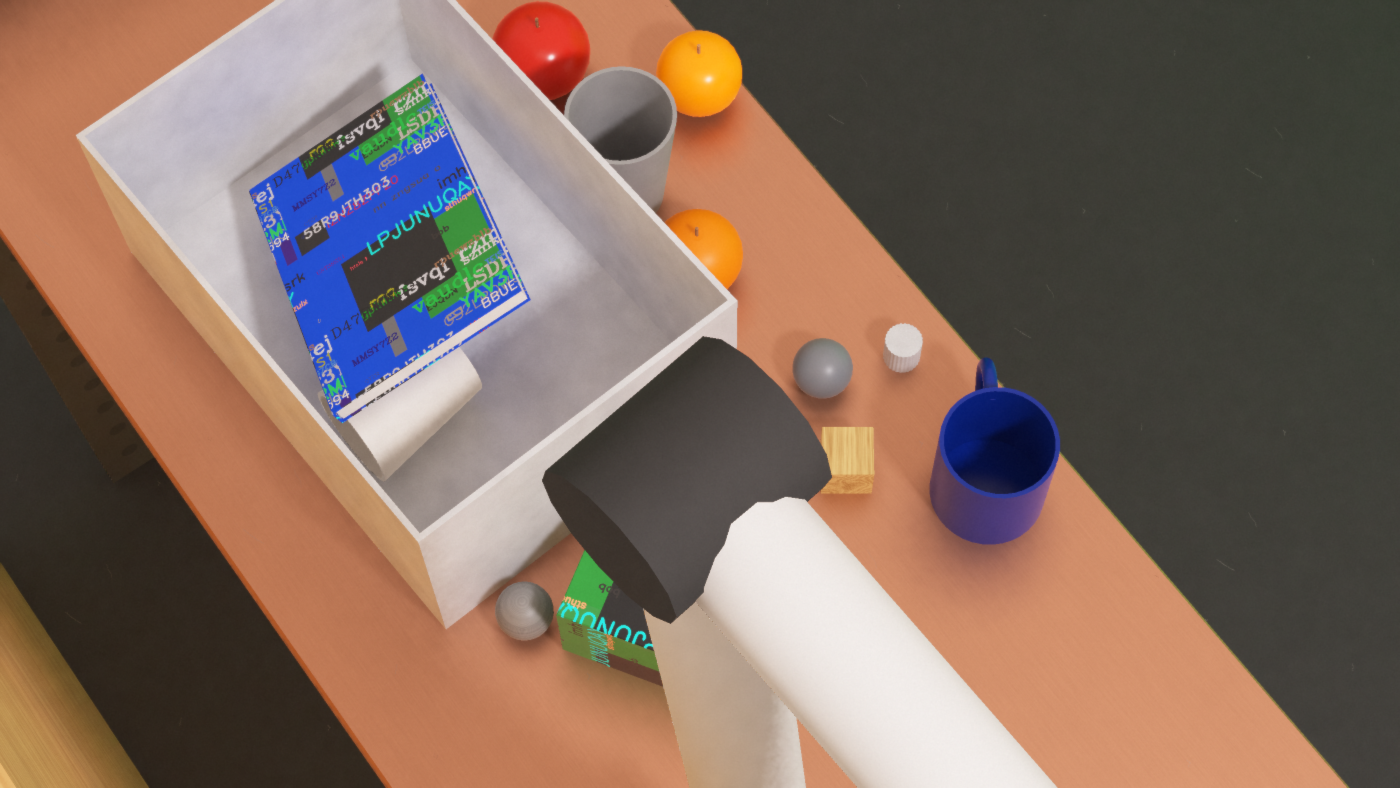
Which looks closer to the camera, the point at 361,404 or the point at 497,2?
the point at 361,404

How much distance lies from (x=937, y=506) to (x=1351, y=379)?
1.186m

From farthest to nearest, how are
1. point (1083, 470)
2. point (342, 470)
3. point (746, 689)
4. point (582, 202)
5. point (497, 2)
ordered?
1. point (1083, 470)
2. point (497, 2)
3. point (582, 202)
4. point (342, 470)
5. point (746, 689)

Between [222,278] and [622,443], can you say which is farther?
[222,278]

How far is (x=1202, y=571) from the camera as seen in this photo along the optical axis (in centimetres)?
268.3

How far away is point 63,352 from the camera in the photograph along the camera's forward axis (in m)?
2.456

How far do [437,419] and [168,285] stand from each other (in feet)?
0.736

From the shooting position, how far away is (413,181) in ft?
5.721

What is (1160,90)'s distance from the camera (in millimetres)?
2925

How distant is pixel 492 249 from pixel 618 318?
152mm

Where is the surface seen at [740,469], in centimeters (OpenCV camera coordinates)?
(1.5, 2.8, 92.3)

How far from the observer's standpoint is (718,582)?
93.1 cm

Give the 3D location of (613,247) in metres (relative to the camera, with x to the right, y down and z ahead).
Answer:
(-0.061, -0.103, 1.764)

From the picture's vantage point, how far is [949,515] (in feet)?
5.635

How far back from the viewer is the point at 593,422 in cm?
160.9

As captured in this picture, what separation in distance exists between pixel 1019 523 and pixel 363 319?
1.538 feet

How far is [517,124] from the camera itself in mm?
1768

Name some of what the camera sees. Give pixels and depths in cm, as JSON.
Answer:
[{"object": "cap", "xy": [902, 348], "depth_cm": 176.6}, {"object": "book", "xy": [386, 248], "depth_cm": 172.5}]
